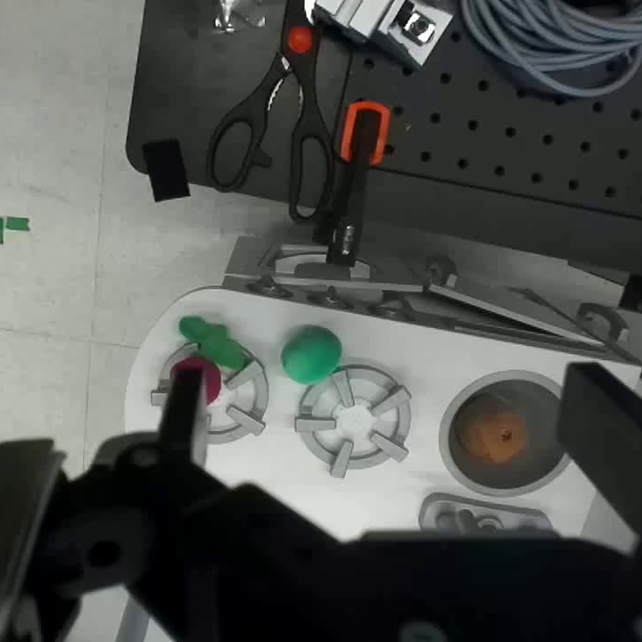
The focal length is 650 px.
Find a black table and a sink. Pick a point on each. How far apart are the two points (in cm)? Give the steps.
Black table: at (501, 179), depth ≈ 56.1 cm
Sink: at (450, 459), depth ≈ 78.6 cm
Offset in the image plane ≈ 28.8 cm
Depth offset = 78.6 − 56.1 = 22.5 cm
Distance = √(offset in the image plane² + depth offset²) = √(28.8² + 22.5²) = 36.5 cm
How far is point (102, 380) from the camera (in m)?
1.32
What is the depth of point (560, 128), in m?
0.55
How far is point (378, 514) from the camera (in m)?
0.82
